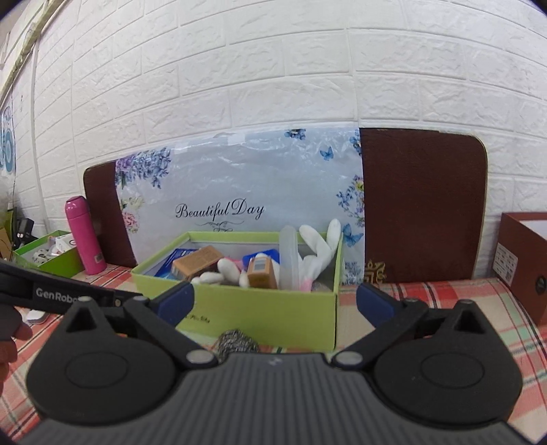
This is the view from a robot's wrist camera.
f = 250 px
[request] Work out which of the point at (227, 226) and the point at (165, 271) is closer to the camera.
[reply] the point at (165, 271)
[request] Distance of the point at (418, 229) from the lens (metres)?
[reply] 0.346m
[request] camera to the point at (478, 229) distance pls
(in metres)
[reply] 0.315m
